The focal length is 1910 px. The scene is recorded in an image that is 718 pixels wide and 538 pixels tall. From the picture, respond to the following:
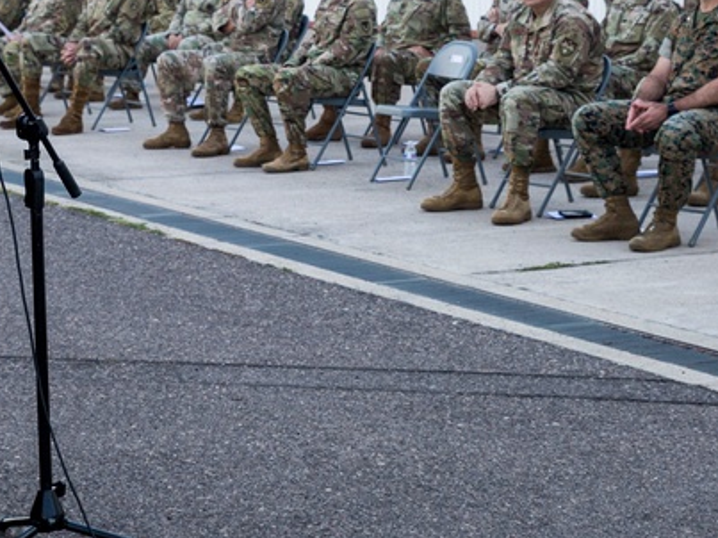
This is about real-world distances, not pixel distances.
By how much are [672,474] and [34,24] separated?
1204cm

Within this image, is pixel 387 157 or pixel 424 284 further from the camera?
pixel 387 157

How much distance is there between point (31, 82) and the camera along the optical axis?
16.0m

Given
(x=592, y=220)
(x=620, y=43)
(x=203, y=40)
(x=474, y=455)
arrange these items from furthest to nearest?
(x=203, y=40)
(x=620, y=43)
(x=592, y=220)
(x=474, y=455)

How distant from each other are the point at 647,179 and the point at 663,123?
8.21 ft

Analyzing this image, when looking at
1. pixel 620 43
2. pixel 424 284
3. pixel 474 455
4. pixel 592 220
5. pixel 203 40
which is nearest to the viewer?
pixel 474 455

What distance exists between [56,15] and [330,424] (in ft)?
36.6

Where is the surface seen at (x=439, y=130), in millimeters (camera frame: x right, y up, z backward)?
(495, 855, -11854)

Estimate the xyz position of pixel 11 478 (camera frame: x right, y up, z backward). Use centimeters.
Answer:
(-98, -59, -539)

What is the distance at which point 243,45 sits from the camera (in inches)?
558

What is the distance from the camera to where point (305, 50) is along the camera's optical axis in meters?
13.2

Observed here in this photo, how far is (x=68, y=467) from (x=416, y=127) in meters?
10.1

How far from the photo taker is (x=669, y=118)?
959cm

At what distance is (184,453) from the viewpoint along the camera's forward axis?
5664mm

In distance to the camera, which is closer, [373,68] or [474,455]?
[474,455]

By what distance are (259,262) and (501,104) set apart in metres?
2.14

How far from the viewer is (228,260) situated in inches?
360

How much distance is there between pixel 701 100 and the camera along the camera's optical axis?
9547mm

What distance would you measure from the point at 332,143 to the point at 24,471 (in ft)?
30.5

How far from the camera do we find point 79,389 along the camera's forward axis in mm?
6421

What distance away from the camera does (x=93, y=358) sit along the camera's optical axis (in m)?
6.89

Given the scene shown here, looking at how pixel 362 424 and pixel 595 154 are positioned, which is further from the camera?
pixel 595 154

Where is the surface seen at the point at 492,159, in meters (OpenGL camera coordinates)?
(0.92, 0.76, -13.29)
